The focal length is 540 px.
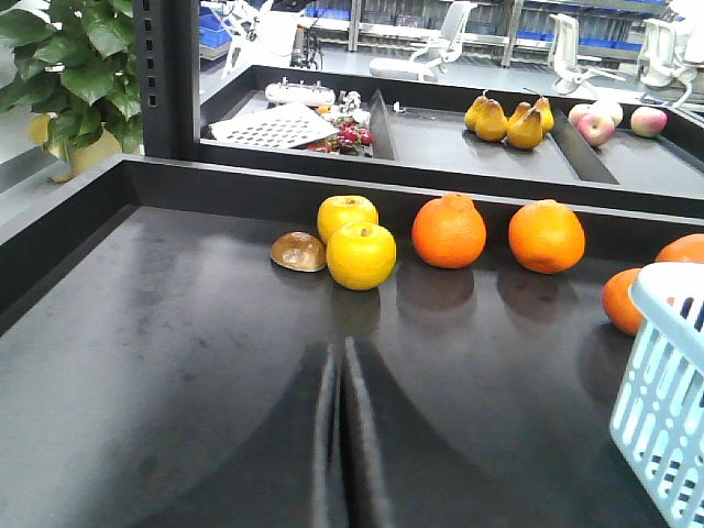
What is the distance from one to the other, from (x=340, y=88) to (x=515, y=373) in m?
1.202

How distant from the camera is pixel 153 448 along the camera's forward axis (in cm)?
42.8

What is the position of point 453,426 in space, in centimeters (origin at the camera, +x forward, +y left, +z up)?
(48.1, -10.3, -15.9)

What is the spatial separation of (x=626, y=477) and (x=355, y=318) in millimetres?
291

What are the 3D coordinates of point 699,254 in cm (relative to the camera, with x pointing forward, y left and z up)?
(66.2, -43.7, -1.2)

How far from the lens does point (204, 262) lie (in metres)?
0.692

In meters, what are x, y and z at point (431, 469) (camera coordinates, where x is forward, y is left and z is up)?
(0.071, -0.012, -0.029)

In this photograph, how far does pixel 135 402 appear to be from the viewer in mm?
470

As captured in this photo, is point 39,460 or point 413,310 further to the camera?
point 413,310

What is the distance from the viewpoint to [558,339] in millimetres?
614

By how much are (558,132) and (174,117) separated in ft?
3.411

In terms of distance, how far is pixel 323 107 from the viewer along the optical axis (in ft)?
4.596

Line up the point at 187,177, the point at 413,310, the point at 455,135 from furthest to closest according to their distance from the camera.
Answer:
the point at 455,135
the point at 187,177
the point at 413,310

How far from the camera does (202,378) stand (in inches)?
19.73

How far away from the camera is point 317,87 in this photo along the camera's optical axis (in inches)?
59.70

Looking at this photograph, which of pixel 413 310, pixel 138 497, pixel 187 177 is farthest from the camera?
pixel 187 177

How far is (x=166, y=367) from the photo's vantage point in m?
0.511

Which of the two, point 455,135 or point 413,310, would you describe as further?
point 455,135

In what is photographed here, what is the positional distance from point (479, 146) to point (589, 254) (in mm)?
582

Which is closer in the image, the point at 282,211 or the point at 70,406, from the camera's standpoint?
the point at 70,406

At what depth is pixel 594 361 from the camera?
583mm

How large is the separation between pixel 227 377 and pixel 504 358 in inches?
11.21

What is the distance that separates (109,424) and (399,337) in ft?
0.964
